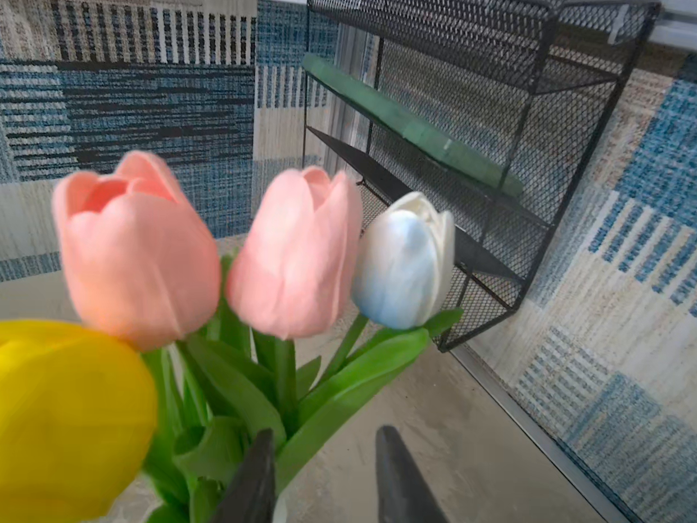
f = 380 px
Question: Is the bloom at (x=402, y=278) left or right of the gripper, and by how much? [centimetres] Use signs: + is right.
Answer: 2.3

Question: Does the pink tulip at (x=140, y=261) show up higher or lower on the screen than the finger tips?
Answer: higher

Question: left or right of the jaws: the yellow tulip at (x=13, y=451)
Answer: left

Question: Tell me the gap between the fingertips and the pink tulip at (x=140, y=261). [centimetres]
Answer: 6.3

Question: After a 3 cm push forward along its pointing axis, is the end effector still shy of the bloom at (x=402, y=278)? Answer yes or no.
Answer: yes

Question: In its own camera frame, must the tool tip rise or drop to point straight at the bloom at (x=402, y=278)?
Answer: up

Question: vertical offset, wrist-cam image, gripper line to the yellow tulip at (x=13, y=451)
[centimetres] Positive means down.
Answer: -3.8

